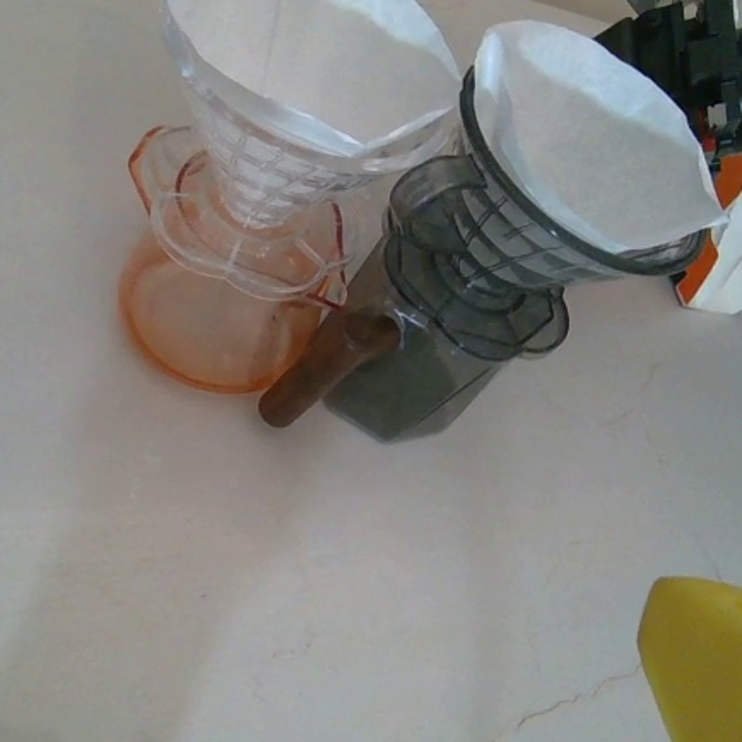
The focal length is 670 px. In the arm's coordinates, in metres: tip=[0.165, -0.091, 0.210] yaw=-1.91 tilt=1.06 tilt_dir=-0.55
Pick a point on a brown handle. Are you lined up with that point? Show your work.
Brown handle: pixel (349, 337)
Spot straight below the gripper: (121, 723)
Offset right in the image ≈ 0.059 m
Offset up in the image ≈ 0.128 m
Image right, in the arm's axes = (cos(yaw), sin(yaw)) = (cos(-1.91), sin(-1.91)) = (-0.333, -0.943)
Image up, in the arm's axes = (-sin(yaw), cos(yaw)) = (0.943, -0.333)
Move = offset right × image right + offset up × image up = 0.059 × (-0.333, -0.943) + 0.128 × (0.943, -0.333) = (0.101, -0.098) m
Goal = tip + move = (0.165, -0.091) + (0.101, -0.098) = (0.266, -0.189) m
Length of the move = √(0.101² + (-0.098)²) = 0.141 m
Lined up (within 0.02 m)? 0.141 ≥ 0.02, so no
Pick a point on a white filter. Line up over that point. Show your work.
White filter: pixel (322, 79)
Spot straight below the gripper: (121, 723)
Offset right in the image ≈ 0.024 m
Offset up in the image ≈ 0.189 m
Image right, in the arm's axes = (cos(yaw), sin(yaw)) = (cos(-1.91), sin(-1.91)) = (-0.333, -0.943)
Image up, in the arm's axes = (-sin(yaw), cos(yaw)) = (0.943, -0.333)
Move = offset right × image right + offset up × image up = 0.024 × (-0.333, -0.943) + 0.189 × (0.943, -0.333) = (0.170, -0.086) m
Goal = tip + move = (0.165, -0.091) + (0.170, -0.086) = (0.335, -0.177) m
Length of the move = √(0.170² + (-0.086)²) = 0.191 m
Lined up before moving (within 0.02 m)? 0.191 ≥ 0.02, so no
